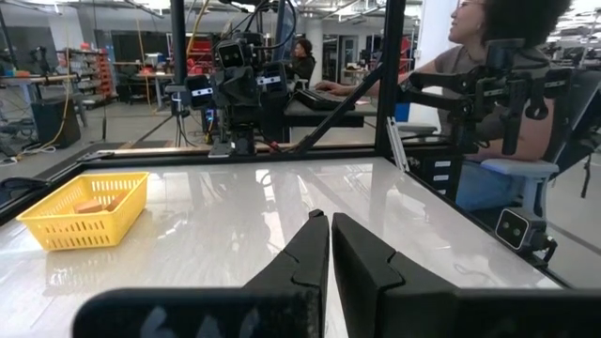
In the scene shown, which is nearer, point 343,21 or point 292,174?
point 292,174

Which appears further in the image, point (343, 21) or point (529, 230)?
point (343, 21)

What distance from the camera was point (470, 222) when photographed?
44.2 cm

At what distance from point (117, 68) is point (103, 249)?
4334 mm

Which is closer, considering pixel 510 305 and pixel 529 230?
pixel 510 305

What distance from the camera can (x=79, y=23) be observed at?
3.664 meters

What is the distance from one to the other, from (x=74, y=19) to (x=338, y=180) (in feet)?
15.023

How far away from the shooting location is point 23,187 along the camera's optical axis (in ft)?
1.752

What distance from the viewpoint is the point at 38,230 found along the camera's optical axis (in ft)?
1.258

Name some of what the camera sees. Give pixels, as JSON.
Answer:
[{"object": "seated person", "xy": [498, 103]}]

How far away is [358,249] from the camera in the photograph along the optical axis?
0.076 metres

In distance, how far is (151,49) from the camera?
150.25 inches

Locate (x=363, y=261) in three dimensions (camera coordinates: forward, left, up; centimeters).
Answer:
(6.9, -1.4, -2.0)

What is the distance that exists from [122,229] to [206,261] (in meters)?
0.158

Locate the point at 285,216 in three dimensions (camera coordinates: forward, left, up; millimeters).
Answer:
(436, 26, -64)

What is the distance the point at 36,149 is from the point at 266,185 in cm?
349.8

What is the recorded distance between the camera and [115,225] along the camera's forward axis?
39.9 centimetres

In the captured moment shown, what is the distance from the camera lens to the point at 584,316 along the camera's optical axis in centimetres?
3.5
